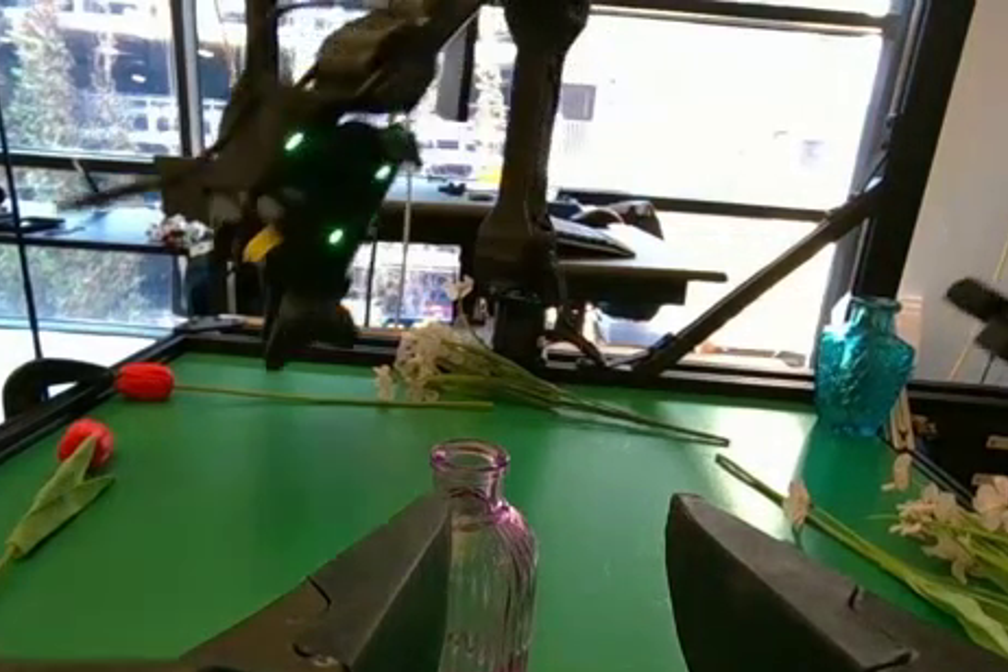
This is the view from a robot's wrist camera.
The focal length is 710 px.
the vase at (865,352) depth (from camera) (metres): 0.67
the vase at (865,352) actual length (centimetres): 14
